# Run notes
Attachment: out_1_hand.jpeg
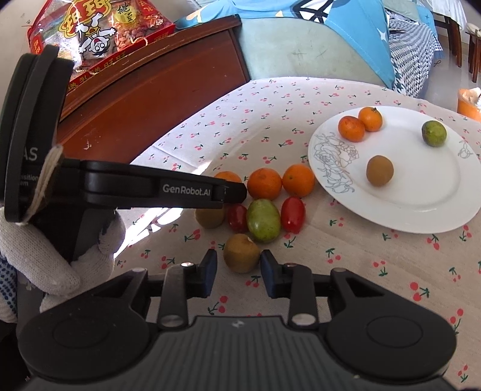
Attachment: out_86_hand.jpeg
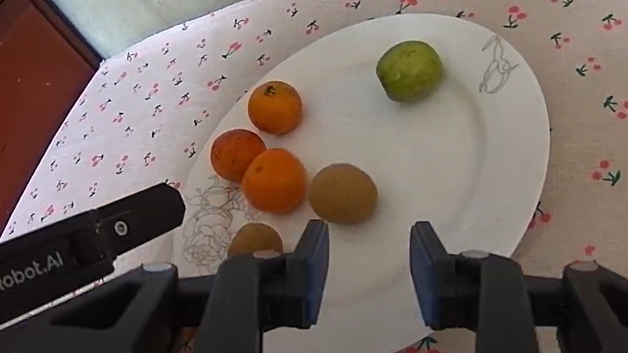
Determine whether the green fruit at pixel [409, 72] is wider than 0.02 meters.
Yep.
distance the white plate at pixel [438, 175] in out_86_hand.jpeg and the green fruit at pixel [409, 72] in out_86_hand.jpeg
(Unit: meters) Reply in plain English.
About 0.053 meters.
